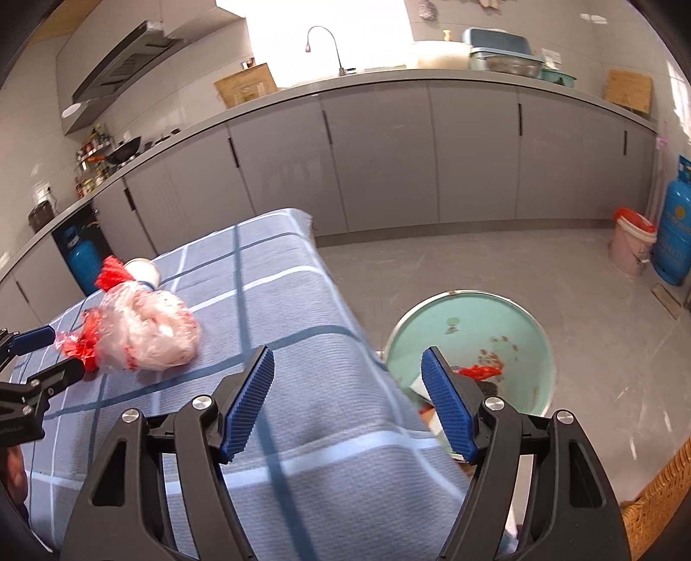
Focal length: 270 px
What's the range from the camera to the desk seen at (302, 311) (centimeters)?
24.4 cm
Estimate depth: the bin seen at (536, 345). Report lengths in centimeters.
27.5 cm
Measure how far the desk seen at (302, 311) and the bin seen at (536, 345) are from each other. Report lengths in centimeters.
29.2 cm
Camera-to-surface at (500, 352) range (centimeters)?
36.6 cm
